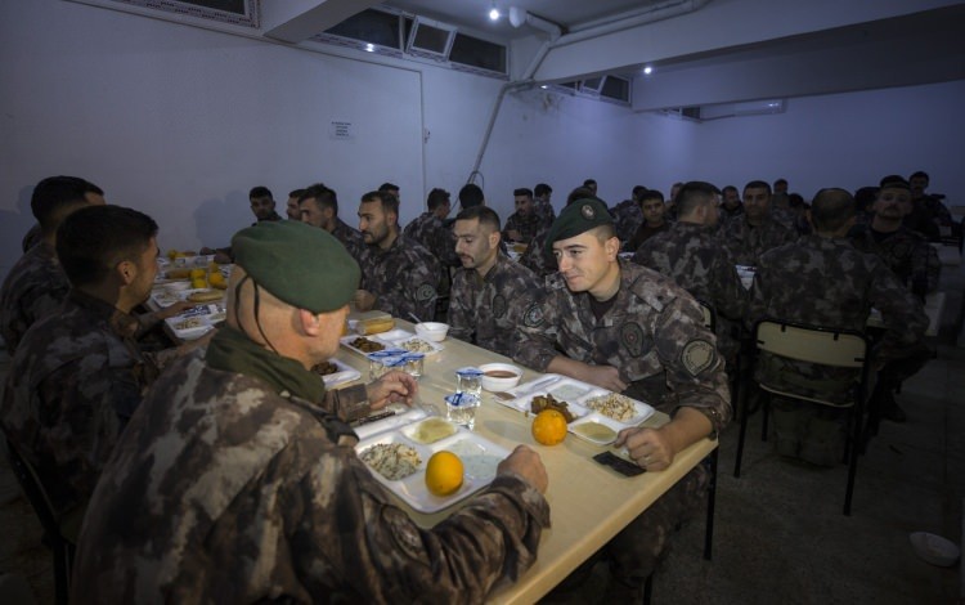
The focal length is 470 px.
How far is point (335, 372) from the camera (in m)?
2.189
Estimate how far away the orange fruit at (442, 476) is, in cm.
128.5
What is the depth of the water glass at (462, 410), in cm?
173.8
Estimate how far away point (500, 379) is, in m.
2.006
